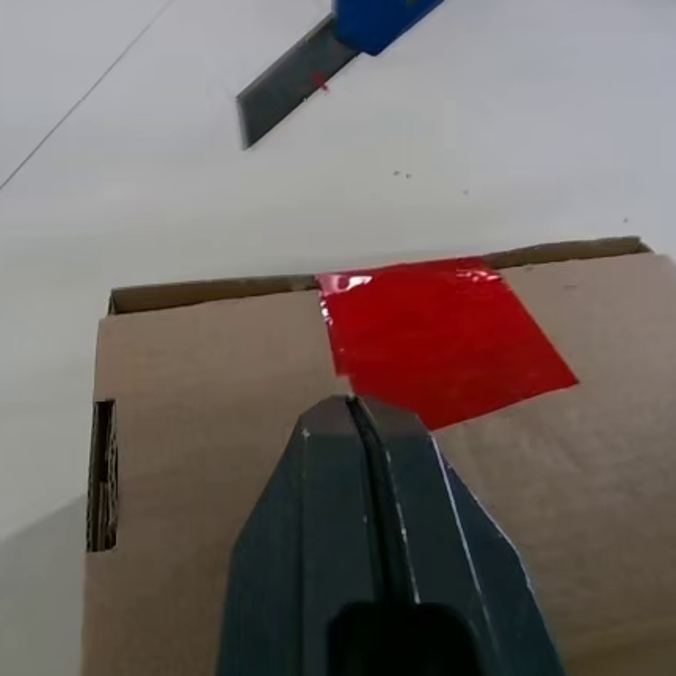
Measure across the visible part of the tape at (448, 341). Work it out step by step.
True size ≈ 4.6 cm
Opposite edges: (333, 358), (541, 329)
Size in pixels = √((541 - 333)² + (358 - 329)²) = 210 px
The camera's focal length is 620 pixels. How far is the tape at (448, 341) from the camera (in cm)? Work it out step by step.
Distance = focal length · true size / size in pixels = 620 · 4.6 / 210 = 13.6 cm
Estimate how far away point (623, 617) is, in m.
0.089
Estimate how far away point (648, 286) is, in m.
0.142
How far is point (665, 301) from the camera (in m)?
0.138
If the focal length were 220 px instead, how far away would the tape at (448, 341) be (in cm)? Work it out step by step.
Distance = focal length · true size / size in pixels = 220 · 4.6 / 210 = 4.8 cm
